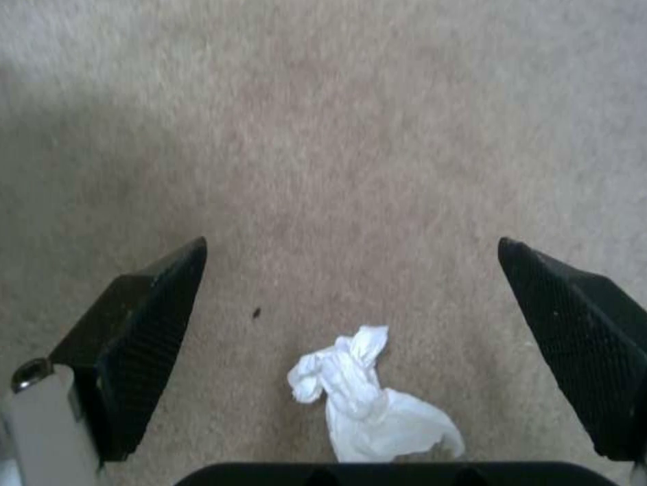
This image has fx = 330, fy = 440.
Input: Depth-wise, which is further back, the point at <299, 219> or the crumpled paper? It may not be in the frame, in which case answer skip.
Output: Of the point at <299, 219> and the crumpled paper, the one sitting further away is the point at <299, 219>.
